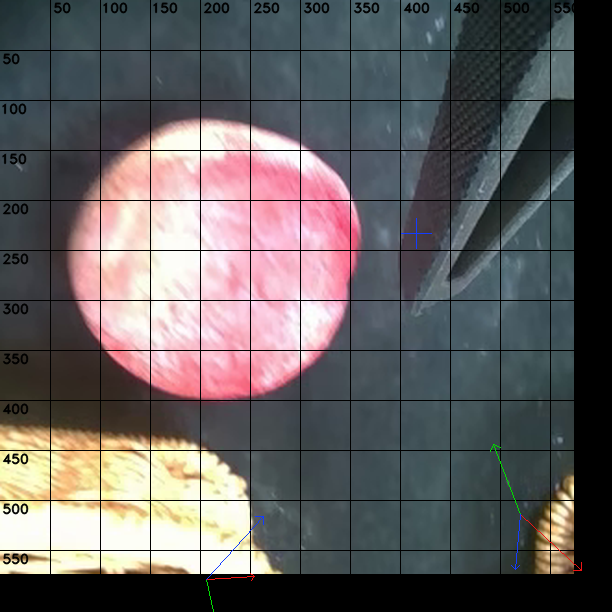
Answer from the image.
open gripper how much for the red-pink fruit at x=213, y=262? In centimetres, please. 6.1 centimeters.
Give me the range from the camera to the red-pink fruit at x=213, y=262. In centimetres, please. 11.8 centimeters.
